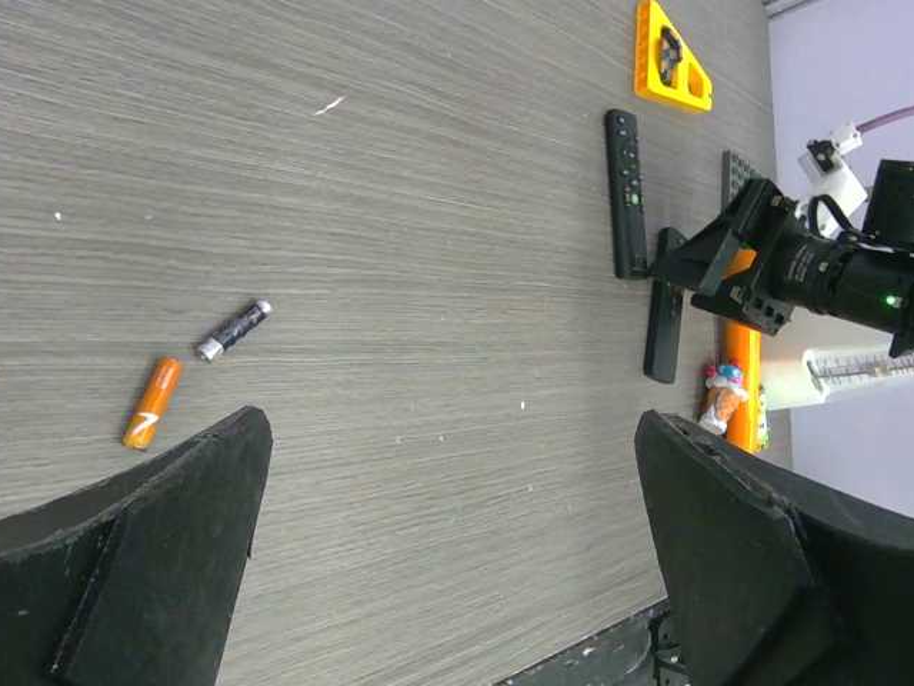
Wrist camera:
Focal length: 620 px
Is the orange battery located at (166, 372) leftward or rightward of the gripper?
=> left
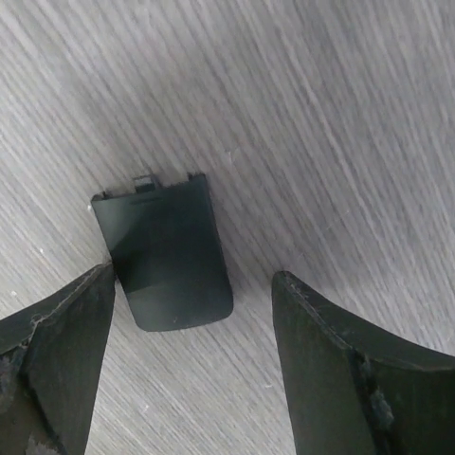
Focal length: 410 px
Is the dark grey battery located at (156, 222) leftward or rightward of the gripper?
=> left
